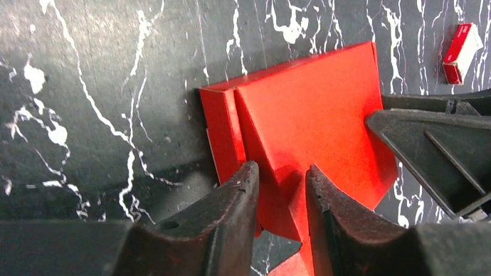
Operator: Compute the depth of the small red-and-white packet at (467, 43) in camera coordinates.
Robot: Looks like 14.4 in.
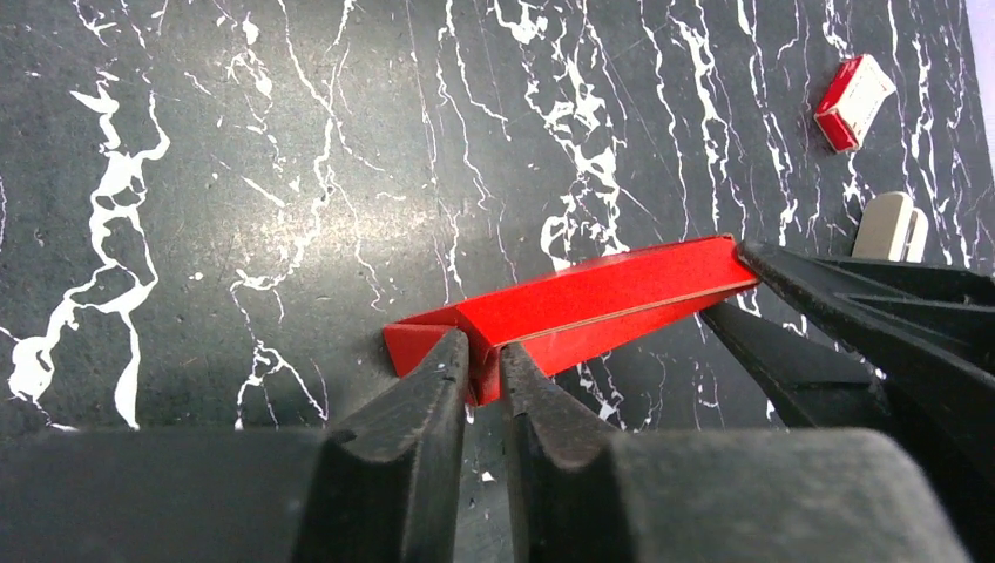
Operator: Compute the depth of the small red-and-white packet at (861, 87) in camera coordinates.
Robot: Looks like 14.8 in.
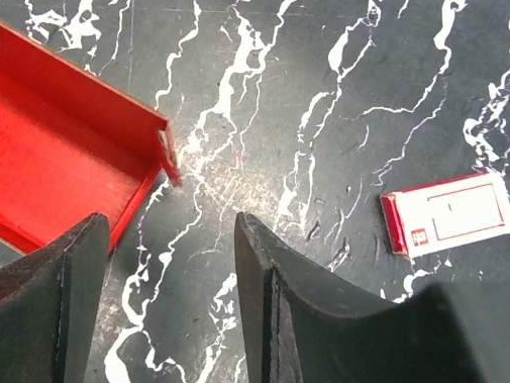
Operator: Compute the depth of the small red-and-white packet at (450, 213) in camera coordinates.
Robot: Looks like 10.1 in.
